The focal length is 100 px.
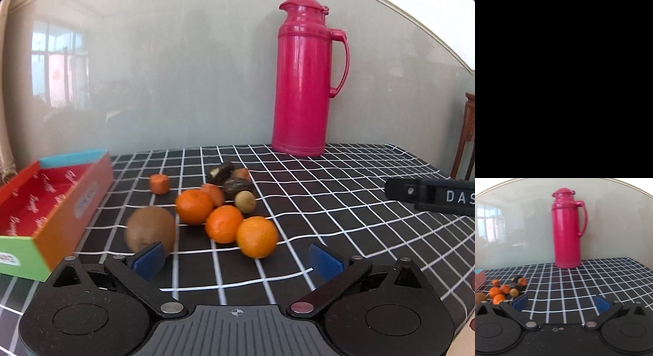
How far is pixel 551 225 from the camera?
0.516 meters

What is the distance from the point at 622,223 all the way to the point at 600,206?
0.597 ft

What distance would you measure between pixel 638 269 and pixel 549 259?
48.1 centimetres

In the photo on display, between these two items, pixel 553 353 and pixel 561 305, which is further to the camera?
pixel 561 305

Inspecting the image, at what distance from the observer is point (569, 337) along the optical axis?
0.147 feet

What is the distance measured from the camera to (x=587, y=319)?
19.8cm

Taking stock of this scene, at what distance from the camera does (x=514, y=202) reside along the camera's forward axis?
445mm

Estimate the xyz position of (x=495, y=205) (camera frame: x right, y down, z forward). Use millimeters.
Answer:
(-413, -380, 430)

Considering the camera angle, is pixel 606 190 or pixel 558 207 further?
pixel 606 190

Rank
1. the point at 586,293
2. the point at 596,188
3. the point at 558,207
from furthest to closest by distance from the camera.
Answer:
the point at 596,188 > the point at 558,207 > the point at 586,293

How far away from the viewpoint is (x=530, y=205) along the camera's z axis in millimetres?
465

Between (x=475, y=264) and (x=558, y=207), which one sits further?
(x=475, y=264)

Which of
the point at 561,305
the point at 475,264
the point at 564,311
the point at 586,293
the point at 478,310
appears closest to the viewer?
the point at 478,310

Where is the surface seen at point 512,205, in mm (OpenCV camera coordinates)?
(-287, -354, 450)

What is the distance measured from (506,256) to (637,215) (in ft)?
3.022

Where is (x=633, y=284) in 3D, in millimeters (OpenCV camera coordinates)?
(249, 61, 298)

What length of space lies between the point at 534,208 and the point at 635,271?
0.599 metres

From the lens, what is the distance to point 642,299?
0.223m

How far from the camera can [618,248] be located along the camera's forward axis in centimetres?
58.6

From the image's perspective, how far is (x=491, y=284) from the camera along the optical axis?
35.4 cm

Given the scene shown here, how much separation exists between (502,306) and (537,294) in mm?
231

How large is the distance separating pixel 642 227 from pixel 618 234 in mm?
255

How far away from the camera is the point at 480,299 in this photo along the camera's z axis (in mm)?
206
